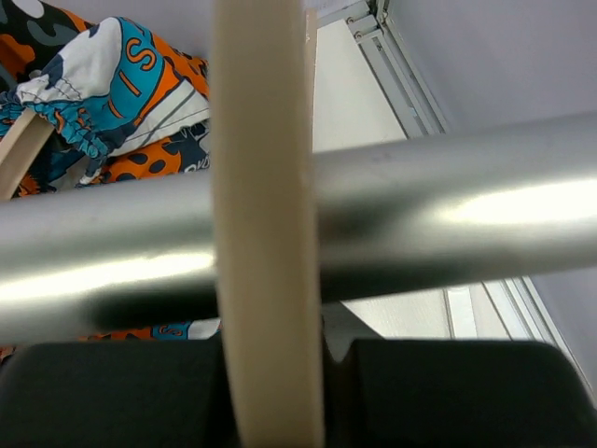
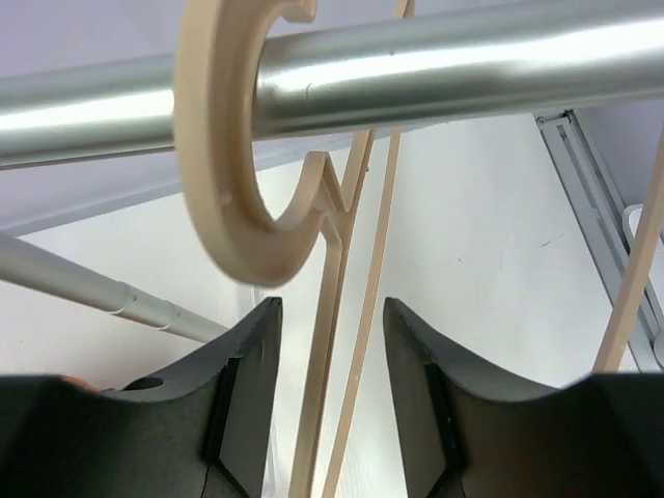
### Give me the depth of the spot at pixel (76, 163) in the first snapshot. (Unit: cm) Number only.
23.0

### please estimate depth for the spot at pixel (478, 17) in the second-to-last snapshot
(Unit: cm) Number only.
41.1

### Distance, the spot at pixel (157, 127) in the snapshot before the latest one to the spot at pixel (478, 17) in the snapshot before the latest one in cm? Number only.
38.1

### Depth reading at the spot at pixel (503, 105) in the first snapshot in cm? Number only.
43.7

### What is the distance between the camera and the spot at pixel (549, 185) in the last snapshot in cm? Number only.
55.1

